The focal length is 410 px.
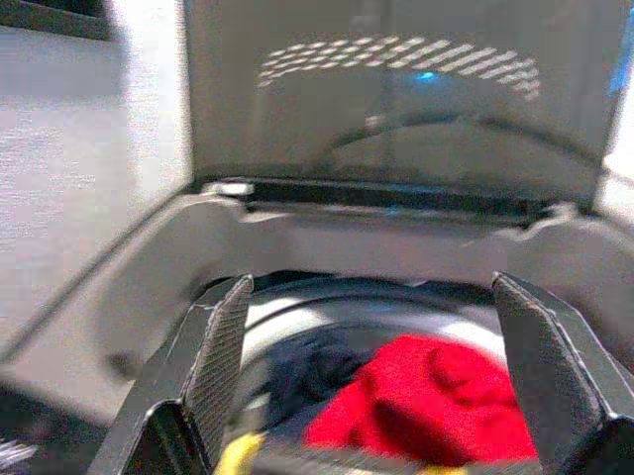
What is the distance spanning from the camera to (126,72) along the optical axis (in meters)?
0.538

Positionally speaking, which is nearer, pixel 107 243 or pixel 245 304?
pixel 245 304

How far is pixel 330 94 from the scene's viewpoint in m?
0.410

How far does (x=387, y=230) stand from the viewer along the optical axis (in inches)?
16.46

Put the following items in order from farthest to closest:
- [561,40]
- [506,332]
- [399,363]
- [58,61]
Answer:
[58,61]
[561,40]
[399,363]
[506,332]

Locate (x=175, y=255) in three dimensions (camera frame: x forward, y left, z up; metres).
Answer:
(0.369, 0.132, -0.018)

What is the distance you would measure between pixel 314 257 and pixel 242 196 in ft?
0.336

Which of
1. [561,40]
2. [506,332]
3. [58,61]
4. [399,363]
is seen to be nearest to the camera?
[506,332]

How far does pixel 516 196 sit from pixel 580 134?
86 millimetres

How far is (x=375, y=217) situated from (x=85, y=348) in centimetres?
28.0

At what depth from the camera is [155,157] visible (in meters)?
0.578

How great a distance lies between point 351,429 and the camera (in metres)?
0.295

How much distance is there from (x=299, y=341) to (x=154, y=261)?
0.204m

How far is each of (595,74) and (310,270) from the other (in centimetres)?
34.3

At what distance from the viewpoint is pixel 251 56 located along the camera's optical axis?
1.315 ft

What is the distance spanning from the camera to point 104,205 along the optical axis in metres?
0.544

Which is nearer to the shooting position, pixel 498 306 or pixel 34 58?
pixel 498 306

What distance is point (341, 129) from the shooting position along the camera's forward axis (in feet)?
1.382

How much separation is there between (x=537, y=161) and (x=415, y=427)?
298 millimetres

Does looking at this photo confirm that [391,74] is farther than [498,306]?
Yes

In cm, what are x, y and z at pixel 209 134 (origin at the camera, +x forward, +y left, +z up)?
(42.2, 11.6, 10.7)

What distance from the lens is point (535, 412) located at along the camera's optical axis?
0.272 ft

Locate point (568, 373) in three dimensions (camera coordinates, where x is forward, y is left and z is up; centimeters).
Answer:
(7.3, -4.5, -2.5)
